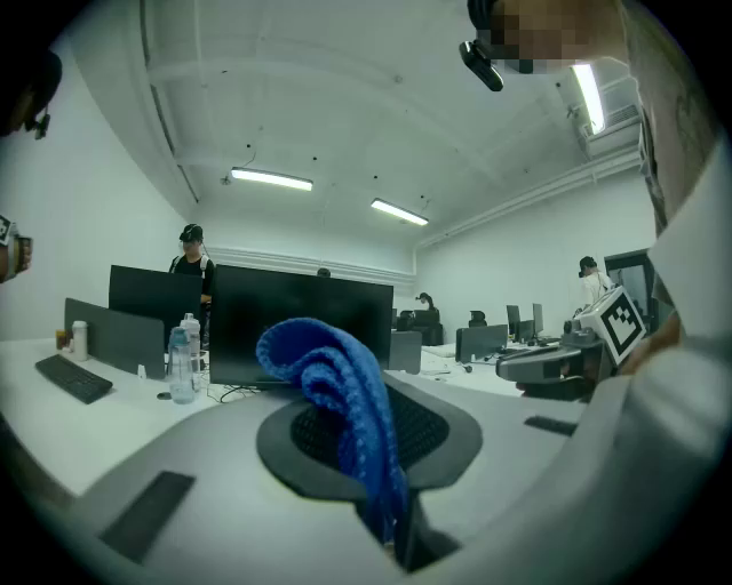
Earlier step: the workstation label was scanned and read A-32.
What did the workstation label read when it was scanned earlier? A-32
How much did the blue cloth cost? The photo can't show that
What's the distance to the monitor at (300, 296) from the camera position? roughly 0.53 m
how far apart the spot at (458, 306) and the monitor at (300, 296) roughly 3.58 m
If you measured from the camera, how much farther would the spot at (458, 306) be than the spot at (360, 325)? roughly 2.75 m
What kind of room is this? An office
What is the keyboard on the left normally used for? Typing on a computer
